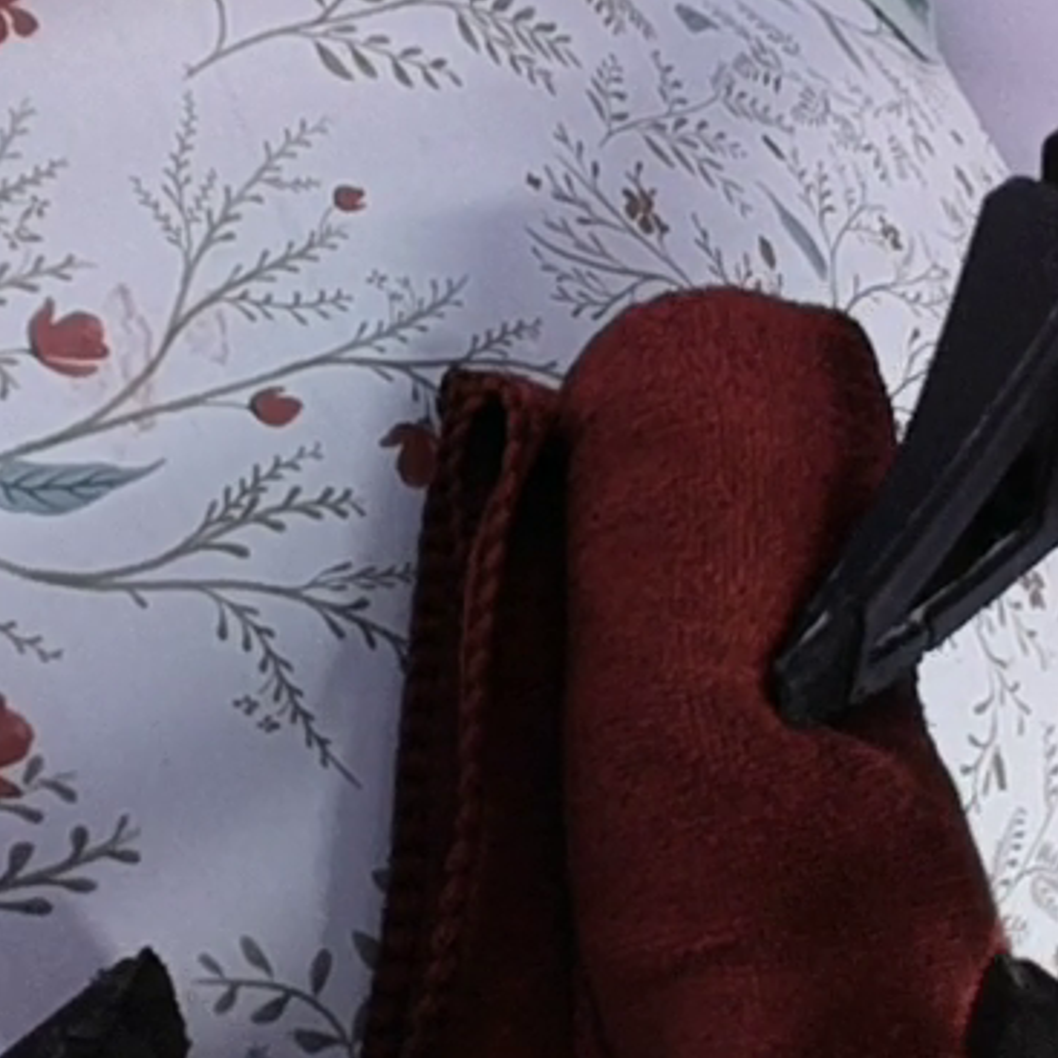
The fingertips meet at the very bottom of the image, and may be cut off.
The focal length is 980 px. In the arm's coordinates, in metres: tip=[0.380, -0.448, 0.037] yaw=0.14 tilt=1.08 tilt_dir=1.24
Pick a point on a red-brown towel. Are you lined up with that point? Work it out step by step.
Red-brown towel: at (690, 941)
Going straight down, the gripper lands at: (432, 1011)
Offset right in the image ≈ 0.015 m
Offset up in the image ≈ 0.009 m
Image right, in the arm's axes = (cos(yaw), sin(yaw)) = (cos(0.14), sin(0.14)) = (0.990, 0.140)
Image up, in the arm's axes = (-sin(yaw), cos(yaw)) = (-0.140, 0.990)
Move = offset right * image right + offset up * image up = 0.015 * (0.990, 0.140) + 0.009 * (-0.140, 0.990) = (0.014, 0.011) m
New position = tip + move = (0.380, -0.448) + (0.014, 0.011) = (0.394, -0.437) m
Length of the move = sqrt(0.014^2 + 0.011^2) = 0.018 m
Lined up (within 0.02 m)? 0.018 < 0.02, so yes
